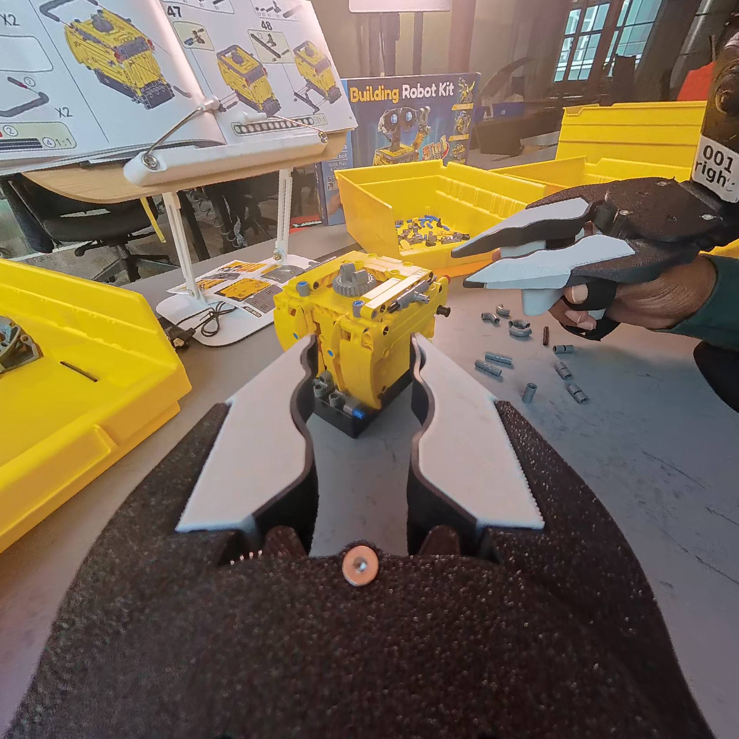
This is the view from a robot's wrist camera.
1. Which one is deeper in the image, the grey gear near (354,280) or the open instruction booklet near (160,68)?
The open instruction booklet
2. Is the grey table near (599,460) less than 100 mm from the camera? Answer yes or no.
No
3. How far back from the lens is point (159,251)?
~2501 mm
